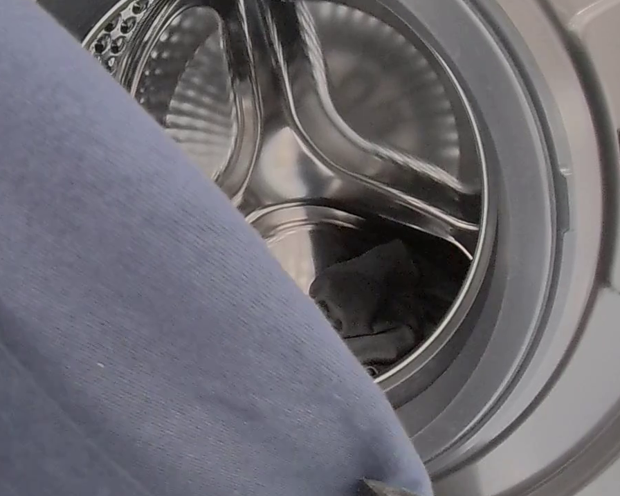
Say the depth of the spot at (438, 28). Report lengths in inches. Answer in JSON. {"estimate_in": 4.2}
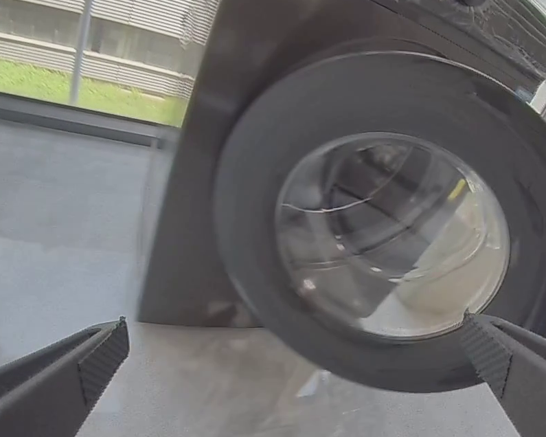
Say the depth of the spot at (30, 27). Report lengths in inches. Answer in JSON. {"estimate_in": 34.3}
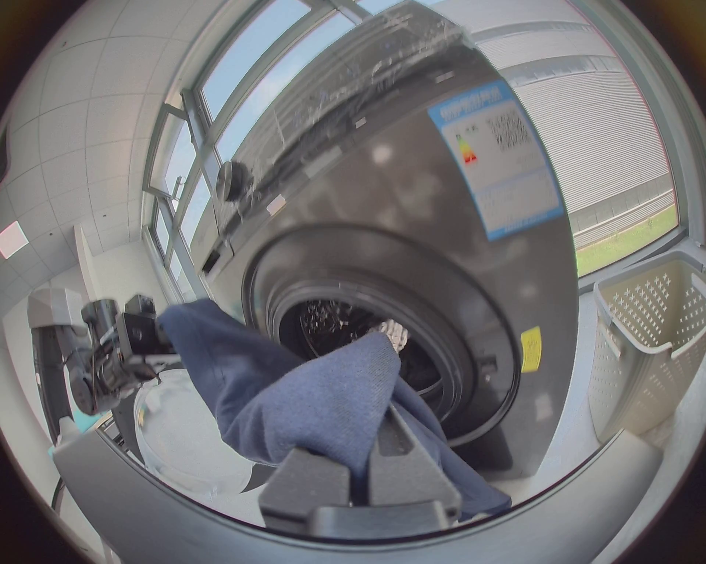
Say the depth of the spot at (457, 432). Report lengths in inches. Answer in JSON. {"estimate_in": 9.3}
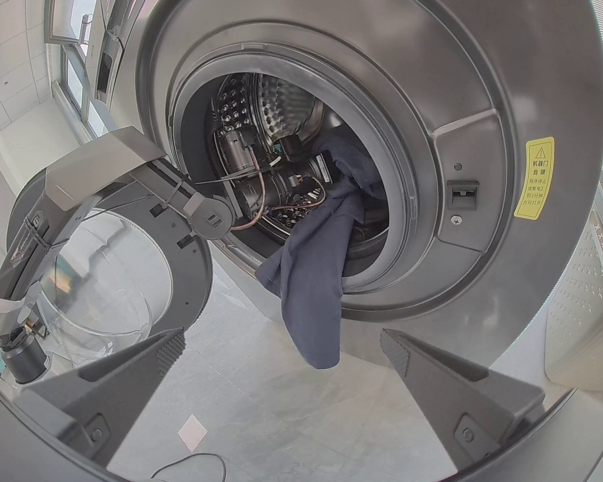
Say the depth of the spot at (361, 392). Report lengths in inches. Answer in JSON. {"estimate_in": 17.0}
